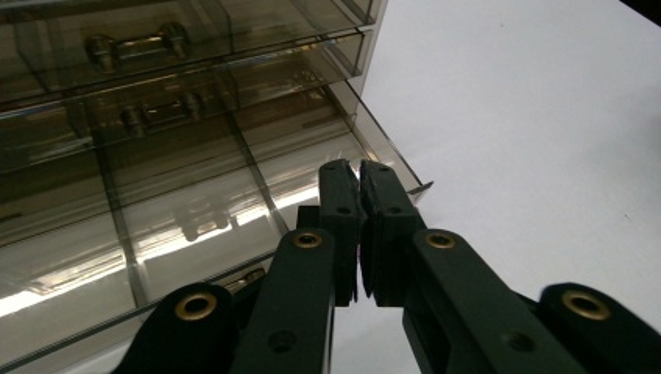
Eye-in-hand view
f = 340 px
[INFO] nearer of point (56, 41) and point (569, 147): point (56, 41)
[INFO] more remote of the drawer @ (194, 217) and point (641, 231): point (641, 231)
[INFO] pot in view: no
